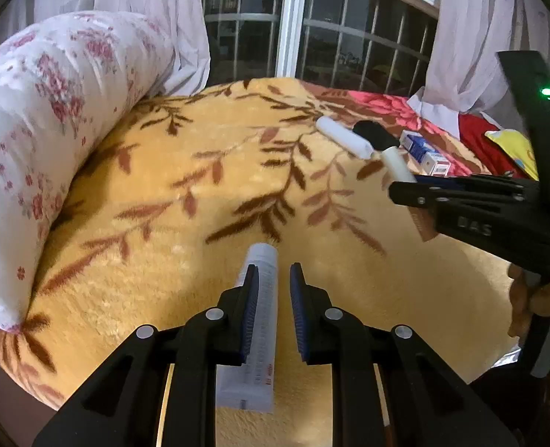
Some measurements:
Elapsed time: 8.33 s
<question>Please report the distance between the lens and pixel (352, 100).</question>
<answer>21.1 inches</answer>
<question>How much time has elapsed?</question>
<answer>The elapsed time is 8.33 s.</answer>
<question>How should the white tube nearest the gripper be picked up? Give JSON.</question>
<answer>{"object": "white tube", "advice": "Close the fingers gently on its sides and lift without squeezing hard."}</answer>
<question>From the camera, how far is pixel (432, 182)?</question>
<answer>5.8 inches</answer>
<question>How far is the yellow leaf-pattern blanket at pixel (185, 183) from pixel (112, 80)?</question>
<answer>7.9 inches</answer>
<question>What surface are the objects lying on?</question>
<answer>A bed with a leaf-patterned cover</answer>
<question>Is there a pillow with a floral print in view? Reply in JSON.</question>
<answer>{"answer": "yes"}</answer>
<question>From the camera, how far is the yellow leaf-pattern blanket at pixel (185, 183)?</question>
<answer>9.8 inches</answer>
